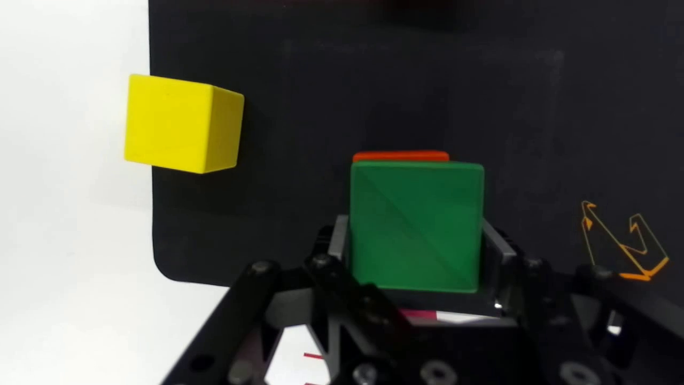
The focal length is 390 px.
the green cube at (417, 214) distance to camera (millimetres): 152
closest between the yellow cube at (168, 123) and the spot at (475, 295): yellow cube at (168, 123)
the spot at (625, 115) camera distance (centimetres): 24
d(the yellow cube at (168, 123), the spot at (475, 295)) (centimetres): 22
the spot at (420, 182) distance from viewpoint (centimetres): 15
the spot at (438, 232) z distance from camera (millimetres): 152
